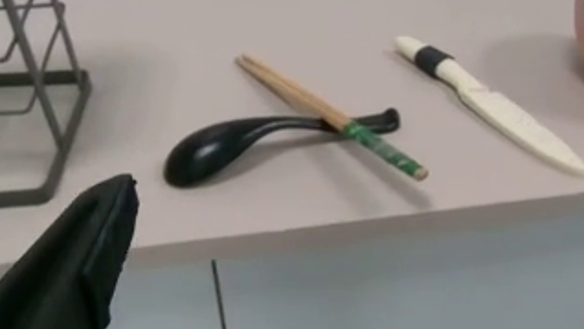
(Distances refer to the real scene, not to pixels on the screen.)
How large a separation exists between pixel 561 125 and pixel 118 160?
0.303 metres

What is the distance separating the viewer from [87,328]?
4.05 inches

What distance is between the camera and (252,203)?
1.173 ft

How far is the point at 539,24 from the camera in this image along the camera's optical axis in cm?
55.9

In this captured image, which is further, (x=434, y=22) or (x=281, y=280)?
(x=434, y=22)

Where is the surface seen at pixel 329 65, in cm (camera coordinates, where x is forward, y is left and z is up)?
(50.0, -3.1, 8.0)

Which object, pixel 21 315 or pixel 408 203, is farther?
pixel 408 203

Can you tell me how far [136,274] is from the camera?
35.4 cm

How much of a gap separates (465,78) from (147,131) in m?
0.235

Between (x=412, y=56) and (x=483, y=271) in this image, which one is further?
(x=412, y=56)

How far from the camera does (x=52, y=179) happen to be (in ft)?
1.224

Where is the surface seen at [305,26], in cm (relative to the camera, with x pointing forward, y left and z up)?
(56.4, -1.3, 12.4)

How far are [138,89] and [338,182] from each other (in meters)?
0.191

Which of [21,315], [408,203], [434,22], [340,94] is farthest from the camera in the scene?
[434,22]

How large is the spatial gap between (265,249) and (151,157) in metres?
0.108

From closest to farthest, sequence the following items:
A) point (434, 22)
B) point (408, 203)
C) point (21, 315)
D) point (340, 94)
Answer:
1. point (21, 315)
2. point (408, 203)
3. point (340, 94)
4. point (434, 22)

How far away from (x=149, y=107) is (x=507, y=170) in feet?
0.837

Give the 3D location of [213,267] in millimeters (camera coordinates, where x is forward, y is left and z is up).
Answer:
(356, 46, -61)

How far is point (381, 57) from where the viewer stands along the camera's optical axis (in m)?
0.508

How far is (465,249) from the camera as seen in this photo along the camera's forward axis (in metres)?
0.381

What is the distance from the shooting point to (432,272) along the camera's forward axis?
0.391 m

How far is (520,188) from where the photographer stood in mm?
362

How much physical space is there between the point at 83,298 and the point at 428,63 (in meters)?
0.416
